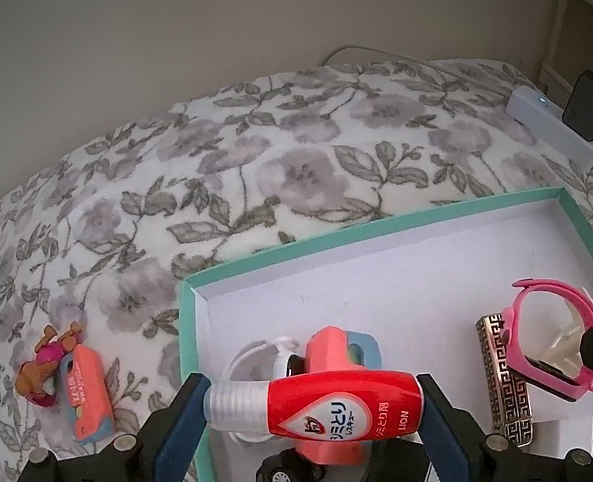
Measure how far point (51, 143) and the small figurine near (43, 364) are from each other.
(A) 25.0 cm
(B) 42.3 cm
B
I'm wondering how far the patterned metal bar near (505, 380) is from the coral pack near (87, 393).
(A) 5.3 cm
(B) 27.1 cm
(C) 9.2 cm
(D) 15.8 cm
B
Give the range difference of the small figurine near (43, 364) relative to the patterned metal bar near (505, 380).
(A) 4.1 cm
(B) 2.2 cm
A
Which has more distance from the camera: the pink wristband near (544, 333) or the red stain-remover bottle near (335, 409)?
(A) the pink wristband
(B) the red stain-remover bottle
A
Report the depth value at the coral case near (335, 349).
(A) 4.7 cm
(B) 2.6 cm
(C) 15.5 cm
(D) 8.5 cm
C
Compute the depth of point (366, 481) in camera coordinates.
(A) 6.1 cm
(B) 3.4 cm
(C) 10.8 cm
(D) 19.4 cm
C
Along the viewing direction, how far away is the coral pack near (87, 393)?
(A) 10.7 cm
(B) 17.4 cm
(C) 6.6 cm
B
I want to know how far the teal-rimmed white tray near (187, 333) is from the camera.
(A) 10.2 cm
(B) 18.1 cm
B
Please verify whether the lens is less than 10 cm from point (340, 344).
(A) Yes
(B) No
B
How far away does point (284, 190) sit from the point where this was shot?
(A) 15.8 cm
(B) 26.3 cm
B
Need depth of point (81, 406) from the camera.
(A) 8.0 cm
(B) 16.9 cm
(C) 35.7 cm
B
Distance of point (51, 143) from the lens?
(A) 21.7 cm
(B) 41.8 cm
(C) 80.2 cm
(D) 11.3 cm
B
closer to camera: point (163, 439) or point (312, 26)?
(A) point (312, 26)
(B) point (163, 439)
B
